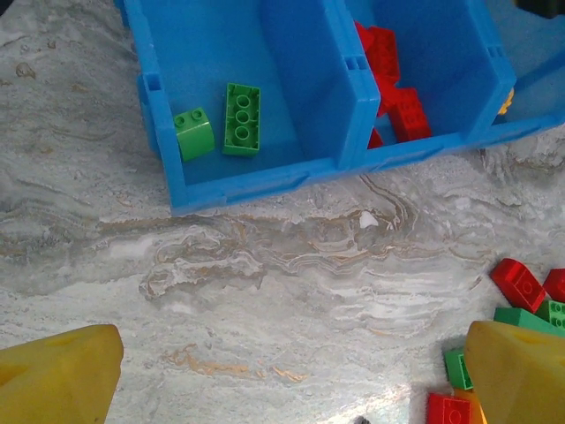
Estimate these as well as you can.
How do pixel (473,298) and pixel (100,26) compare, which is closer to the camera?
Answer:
pixel (100,26)
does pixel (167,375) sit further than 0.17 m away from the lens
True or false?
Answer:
true
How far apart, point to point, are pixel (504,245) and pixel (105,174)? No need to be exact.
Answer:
about 0.44 m
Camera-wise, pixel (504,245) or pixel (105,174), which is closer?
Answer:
pixel (105,174)
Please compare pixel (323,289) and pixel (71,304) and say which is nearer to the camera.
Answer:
pixel (71,304)
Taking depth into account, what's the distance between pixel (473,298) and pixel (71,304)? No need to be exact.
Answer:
about 0.39 m
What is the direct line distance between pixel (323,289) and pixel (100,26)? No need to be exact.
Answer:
about 0.33 m
